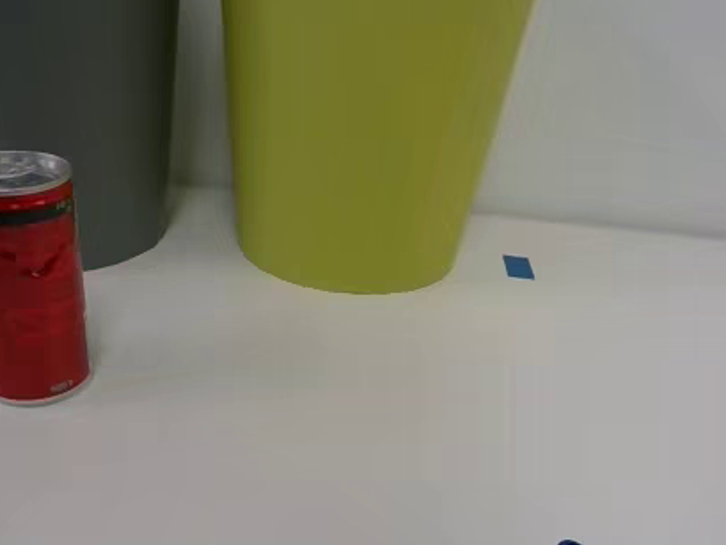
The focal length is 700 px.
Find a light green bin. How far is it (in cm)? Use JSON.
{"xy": [373, 64], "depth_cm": 36.1}
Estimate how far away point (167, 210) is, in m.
0.55
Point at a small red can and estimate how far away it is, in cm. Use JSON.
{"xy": [18, 277], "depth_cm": 28.6}
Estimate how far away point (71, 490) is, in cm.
28.1
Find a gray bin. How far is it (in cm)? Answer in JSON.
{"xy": [25, 27], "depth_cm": 35.1}
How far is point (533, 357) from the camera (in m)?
0.40
